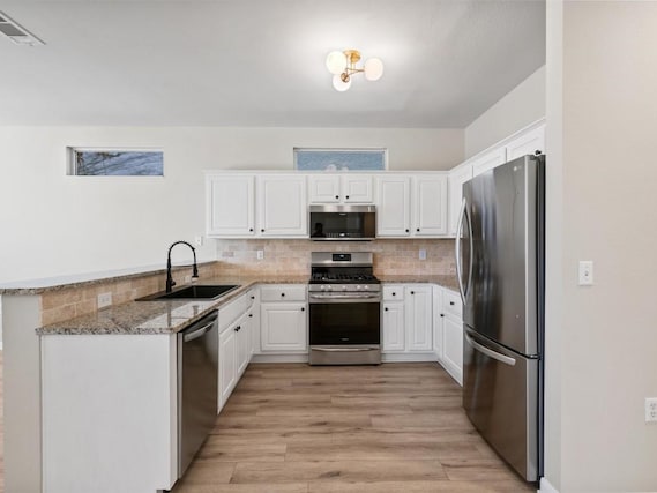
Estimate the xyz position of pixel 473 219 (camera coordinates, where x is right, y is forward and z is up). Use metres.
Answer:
(0.98, 2.30, 0.18)

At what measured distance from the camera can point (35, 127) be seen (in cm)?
419

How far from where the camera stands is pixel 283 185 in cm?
387

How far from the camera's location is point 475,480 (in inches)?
73.8

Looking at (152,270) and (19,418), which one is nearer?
(19,418)

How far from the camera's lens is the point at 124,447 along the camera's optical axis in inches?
64.3

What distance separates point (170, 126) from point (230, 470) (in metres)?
3.84

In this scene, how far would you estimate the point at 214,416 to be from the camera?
2240mm

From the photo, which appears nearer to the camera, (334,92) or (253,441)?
(253,441)

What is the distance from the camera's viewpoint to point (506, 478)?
74.3 inches

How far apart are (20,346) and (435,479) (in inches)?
87.3

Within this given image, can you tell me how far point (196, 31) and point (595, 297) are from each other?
9.30 feet

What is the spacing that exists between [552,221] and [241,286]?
95.4 inches

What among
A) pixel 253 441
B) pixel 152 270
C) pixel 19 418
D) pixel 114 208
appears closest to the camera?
pixel 19 418

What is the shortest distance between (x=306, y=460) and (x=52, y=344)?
1.49 meters

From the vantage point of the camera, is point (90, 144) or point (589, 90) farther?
point (90, 144)

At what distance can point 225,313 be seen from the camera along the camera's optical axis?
2.55 meters

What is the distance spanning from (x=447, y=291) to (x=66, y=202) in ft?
15.1

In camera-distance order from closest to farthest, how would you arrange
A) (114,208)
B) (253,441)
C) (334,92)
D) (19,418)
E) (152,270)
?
(19,418), (253,441), (152,270), (334,92), (114,208)

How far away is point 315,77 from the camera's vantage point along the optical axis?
116 inches

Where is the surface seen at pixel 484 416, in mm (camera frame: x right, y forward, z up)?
(1003, 2186, -1091)

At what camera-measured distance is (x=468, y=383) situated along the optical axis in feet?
8.02

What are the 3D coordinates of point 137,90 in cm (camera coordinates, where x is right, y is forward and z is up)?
(-179, 321, 146)
